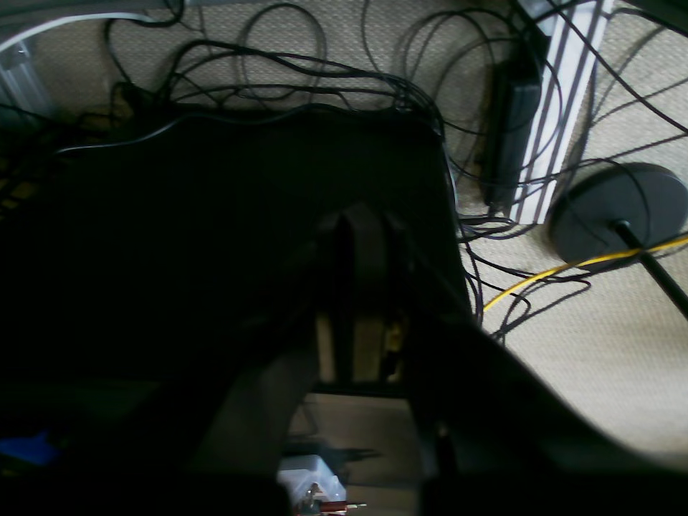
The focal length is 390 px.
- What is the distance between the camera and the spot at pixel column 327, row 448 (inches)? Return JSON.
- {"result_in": 12.5}
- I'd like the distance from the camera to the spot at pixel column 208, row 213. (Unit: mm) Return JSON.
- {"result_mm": 415}
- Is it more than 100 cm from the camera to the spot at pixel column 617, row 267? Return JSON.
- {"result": false}
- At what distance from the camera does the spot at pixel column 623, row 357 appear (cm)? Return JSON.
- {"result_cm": 90.6}
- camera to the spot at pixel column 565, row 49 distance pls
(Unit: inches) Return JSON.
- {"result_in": 19.4}
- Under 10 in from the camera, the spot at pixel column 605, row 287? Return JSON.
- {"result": false}
